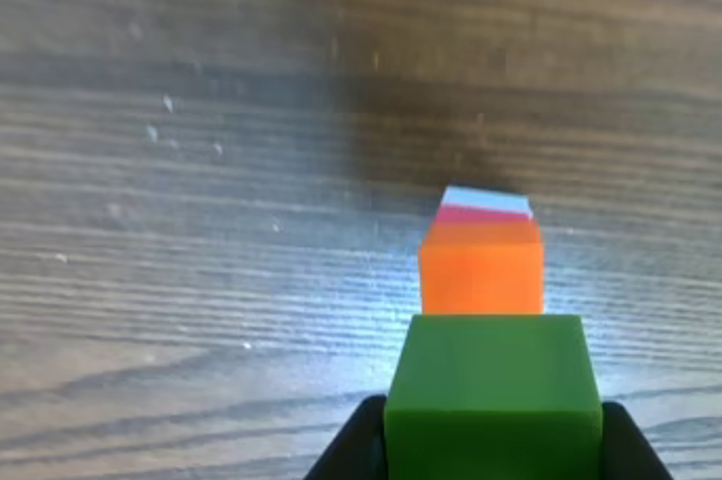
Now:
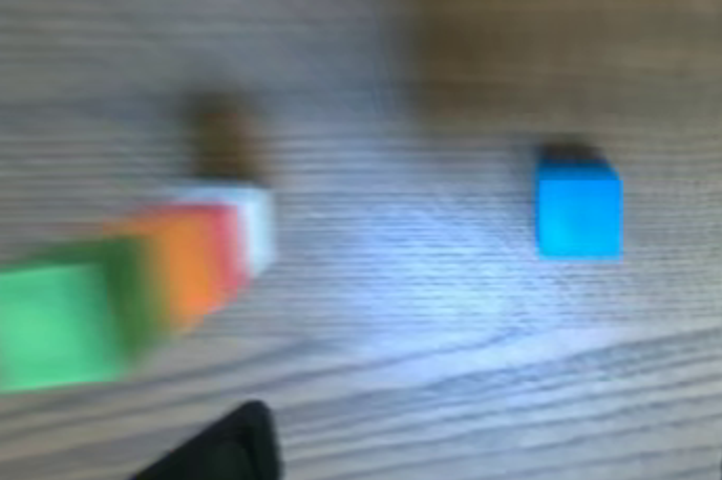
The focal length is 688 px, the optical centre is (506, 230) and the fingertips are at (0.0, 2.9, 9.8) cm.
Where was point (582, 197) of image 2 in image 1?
out of view
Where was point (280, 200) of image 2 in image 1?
[534, 210]
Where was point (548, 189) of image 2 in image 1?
out of view
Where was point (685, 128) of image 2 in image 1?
out of view
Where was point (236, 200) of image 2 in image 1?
[516, 206]
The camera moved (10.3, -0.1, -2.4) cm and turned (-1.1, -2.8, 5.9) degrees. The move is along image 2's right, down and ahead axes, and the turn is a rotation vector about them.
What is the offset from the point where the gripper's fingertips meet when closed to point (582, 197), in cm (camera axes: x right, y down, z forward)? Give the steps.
In image 1: out of view, so can't triangulate
Depth by eye: about 22.9 cm
Right of the camera = (x - centre x) * depth / focal length = (582 - 506) * 22.9 / 688 = 2.5 cm
Down from the camera = (y - centre y) * depth / focal length = (197 - 230) * 22.9 / 688 = -1.1 cm
Offset = (right, down, depth) - fingertips = (2.5, -1.1, 22.9) - (0.0, 2.9, 9.8) = (2.5, -4.0, 13.1) cm
Between the fingers? no
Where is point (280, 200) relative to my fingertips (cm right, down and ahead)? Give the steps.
In image 1: (534, 210)
Lens distortion: small
With the camera's turn undone = (534, 210) rotated by (1.1, 2.8, -5.9) degrees = (565, 192)
Parallax in x = 565 - 280 = 285 px
Pixels from centre = 565 - 506 = 59 px
Depth = (focal length * move right - pixels from centre * move ahead) / parallax = (688 * 10.3 - 59 * (-2.4)) / 285 = (7086.4 - (-141.6)) / 285 = 7228 / 285 = 25.4 cm
Right of the camera = (x - centre x) * depth / focal length = (280 - 506) * 25.4 / 688 = -8.3 cm
Down from the camera = (y - centre y) * depth / focal length = (200 - 230) * 25.4 / 688 = -1.1 cm
Offset = (right, down, depth) - fingertips = (-8.3, -1.1, 25.4) - (0.0, 2.9, 9.8) = (-8.3, -4.0, 15.6) cm
Between the fingers? no
